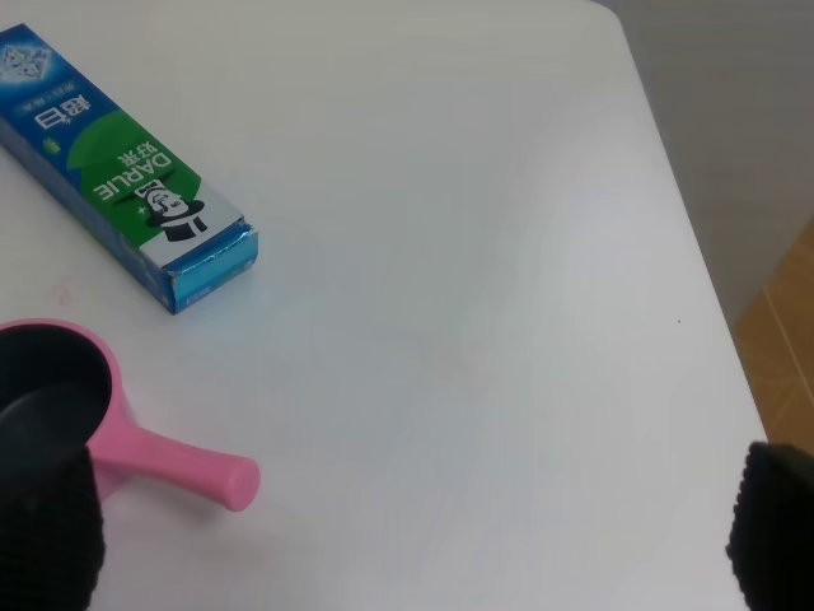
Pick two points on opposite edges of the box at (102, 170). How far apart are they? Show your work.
Actual size: about 6.7 cm
Endpoints: (66, 208), (144, 129)
Size in pixels = sqrt((144 - 66)^2 + (208 - 129)^2) = 111 px
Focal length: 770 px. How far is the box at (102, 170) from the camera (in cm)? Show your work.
Distance from the camera = focal length * actual size / size in pixels = 770 * 6.7 / 111 = 46.5 cm
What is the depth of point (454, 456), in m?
0.40
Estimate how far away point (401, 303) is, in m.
0.46
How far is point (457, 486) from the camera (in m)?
0.39
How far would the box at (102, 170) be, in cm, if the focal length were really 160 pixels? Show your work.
Distance from the camera = focal length * actual size / size in pixels = 160 * 6.7 / 111 = 9.7 cm
